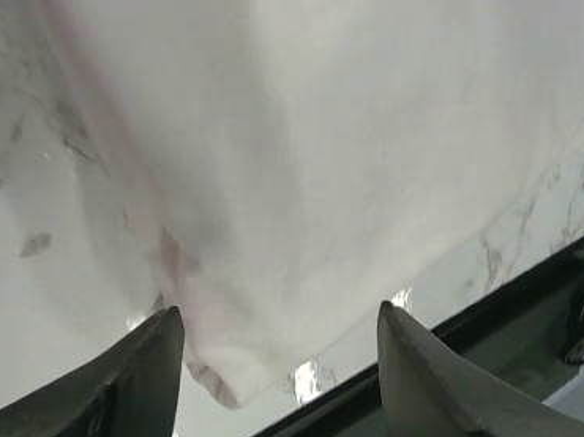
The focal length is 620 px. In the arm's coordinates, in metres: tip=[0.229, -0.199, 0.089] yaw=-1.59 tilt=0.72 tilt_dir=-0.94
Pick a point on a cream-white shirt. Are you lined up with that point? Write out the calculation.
Cream-white shirt: pixel (322, 100)
Where the gripper would land if lowered straight down: (138, 209)
Gap right in the picture ~ 0.049 m
Gap up in the picture ~ 0.036 m
Picture right, in the arm's axes = (cos(yaw), sin(yaw)) = (cos(-1.59), sin(-1.59)) = (-0.019, -1.000)
Picture up, in the arm's axes = (-sin(yaw), cos(yaw)) = (1.000, -0.019)
Move = gap right * picture right + gap up * picture up = 0.049 * (-0.019, -1.000) + 0.036 * (1.000, -0.019) = (0.035, -0.050) m
Goal = tip + move = (0.229, -0.199) + (0.035, -0.050) = (0.264, -0.249) m
Length of the move = sqrt(0.035**2 + (-0.050)**2) = 0.061 m
Lined up (within 0.02 m)? 0.061 >= 0.02, so no
